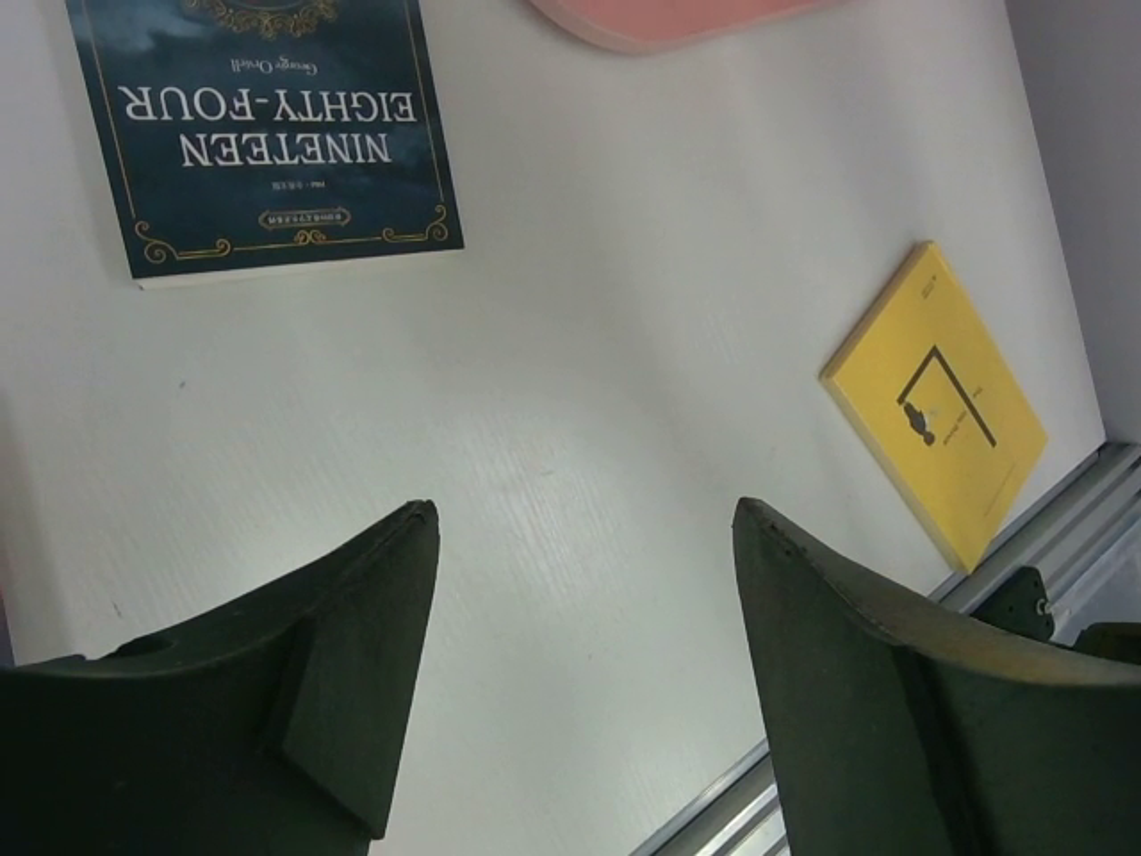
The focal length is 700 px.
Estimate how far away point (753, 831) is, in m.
0.46
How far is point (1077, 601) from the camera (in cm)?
63.5
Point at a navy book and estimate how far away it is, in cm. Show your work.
Position in the image: (271, 132)
Edges: (103, 144), (435, 103)
Size in pixels = √((435 − 103)² + (144 − 103)²) = 335 px
Actual size ≈ 14.3 cm
Depth = focal length × actual size / size in pixels = 700 × 14.3 / 335 = 29.9 cm
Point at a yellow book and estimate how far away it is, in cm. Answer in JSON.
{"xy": [920, 378], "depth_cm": 51.4}
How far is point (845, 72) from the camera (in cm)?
49.0
